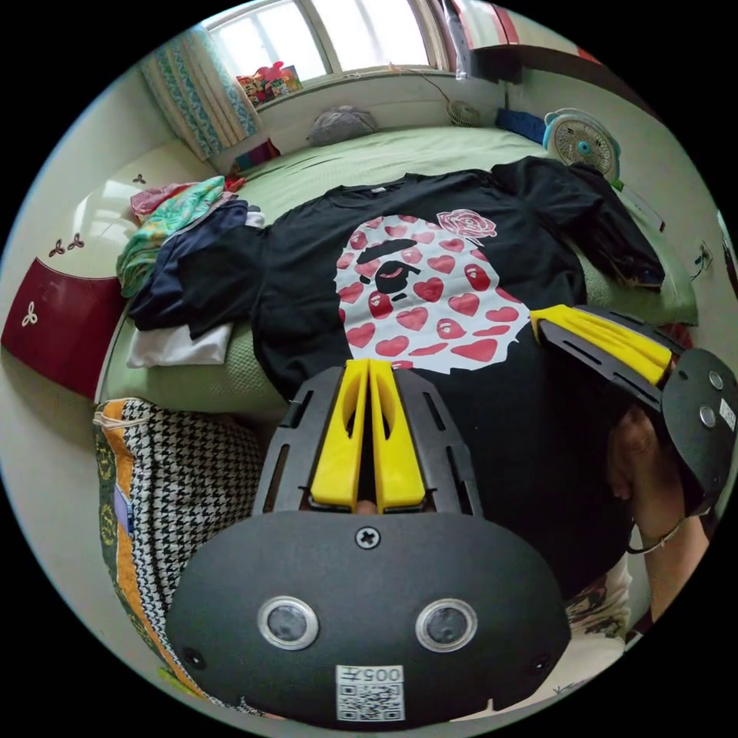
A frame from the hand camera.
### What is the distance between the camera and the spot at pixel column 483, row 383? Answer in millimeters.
144 millimeters

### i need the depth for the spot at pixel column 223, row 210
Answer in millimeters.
340 millimeters

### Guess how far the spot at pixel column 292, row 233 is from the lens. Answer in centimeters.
36.9 centimeters

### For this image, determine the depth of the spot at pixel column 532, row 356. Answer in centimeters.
13.9 centimeters

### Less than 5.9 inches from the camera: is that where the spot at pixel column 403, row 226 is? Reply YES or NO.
NO

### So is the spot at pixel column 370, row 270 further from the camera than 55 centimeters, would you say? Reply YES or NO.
NO

